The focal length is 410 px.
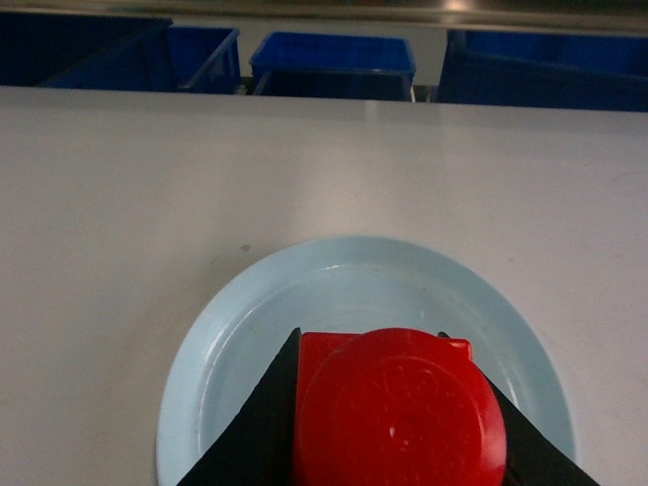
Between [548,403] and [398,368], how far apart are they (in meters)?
0.158

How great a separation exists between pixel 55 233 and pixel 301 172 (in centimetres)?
17.4

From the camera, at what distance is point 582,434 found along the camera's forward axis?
191 mm

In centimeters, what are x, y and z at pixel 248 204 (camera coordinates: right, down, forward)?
(-6.0, -3.4, 28.7)

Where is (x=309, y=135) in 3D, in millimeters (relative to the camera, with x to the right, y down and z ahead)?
(-20, -99, 340)

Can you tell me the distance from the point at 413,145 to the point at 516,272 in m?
0.139

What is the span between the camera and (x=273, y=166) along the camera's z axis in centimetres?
31.3

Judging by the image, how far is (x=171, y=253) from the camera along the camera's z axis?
25.8cm

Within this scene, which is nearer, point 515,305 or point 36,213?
point 515,305

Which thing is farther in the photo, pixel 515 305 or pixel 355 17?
pixel 355 17

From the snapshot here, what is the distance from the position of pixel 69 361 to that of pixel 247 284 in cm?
10.1

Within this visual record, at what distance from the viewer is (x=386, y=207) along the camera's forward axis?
287mm

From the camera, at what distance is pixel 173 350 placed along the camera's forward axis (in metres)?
0.216

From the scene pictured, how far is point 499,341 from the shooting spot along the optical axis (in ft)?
0.698

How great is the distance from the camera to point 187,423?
0.181 meters

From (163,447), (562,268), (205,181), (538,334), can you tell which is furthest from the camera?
(205,181)

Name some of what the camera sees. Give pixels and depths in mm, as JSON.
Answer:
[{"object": "red block", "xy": [395, 414], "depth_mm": 59}, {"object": "pale blue plate", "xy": [252, 334], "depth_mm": 216}]

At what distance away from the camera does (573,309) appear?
0.773ft
